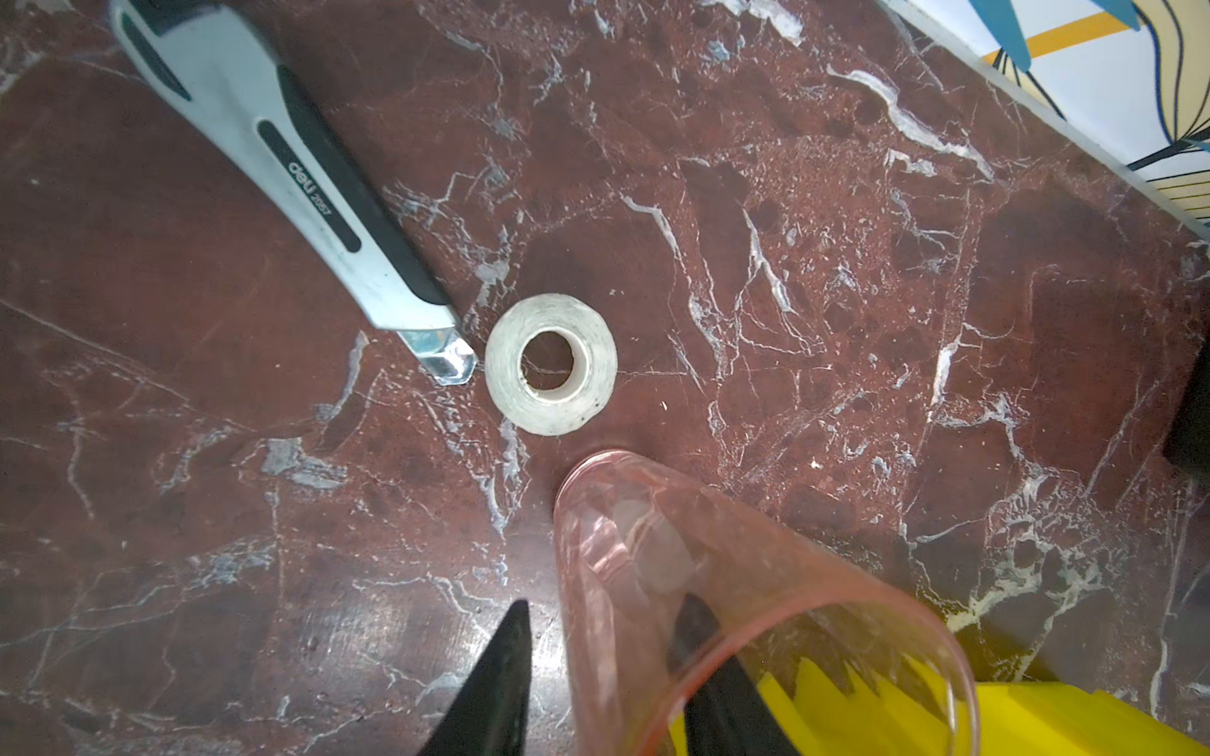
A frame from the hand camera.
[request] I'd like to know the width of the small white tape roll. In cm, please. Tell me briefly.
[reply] About 5.4 centimetres, judging by the image.
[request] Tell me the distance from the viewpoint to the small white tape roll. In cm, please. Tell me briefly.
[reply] It's about 17.3 centimetres away.
